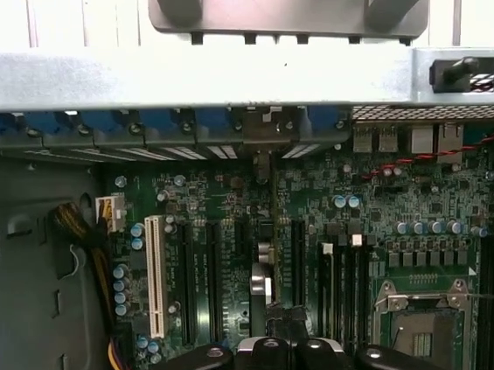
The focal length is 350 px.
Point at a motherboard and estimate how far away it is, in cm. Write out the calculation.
Location: (367, 242)
Opposite edges: (114, 256), (481, 250)
Apparent size = √((481 − 114)² + (256 − 250)²) = 367 px
Real size ≈ 27.4 cm
Distance = focal length × real size ÷ apparent size = 350 × 27.4 ÷ 367 = 26.1 cm
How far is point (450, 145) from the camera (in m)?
0.222
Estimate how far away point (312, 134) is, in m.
0.140
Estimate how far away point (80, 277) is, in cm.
21.9
